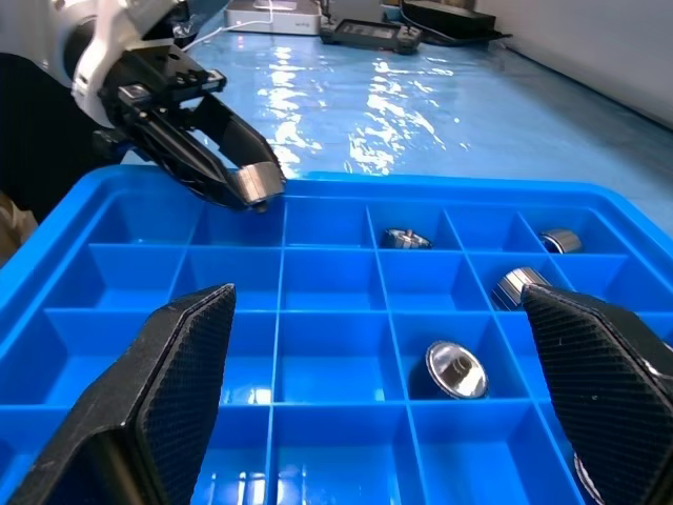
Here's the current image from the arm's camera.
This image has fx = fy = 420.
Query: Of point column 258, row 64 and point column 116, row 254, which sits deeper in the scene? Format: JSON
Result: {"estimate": "point column 258, row 64"}
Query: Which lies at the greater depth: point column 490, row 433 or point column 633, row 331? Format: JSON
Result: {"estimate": "point column 490, row 433"}
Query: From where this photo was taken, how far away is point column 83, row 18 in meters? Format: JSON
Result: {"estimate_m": 0.229}
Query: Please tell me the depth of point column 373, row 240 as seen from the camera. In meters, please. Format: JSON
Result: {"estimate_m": 0.250}
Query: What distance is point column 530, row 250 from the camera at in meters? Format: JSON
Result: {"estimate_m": 0.266}
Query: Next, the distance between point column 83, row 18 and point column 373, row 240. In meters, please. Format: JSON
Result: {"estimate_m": 0.209}
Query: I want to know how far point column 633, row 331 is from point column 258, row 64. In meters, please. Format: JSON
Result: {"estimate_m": 0.695}
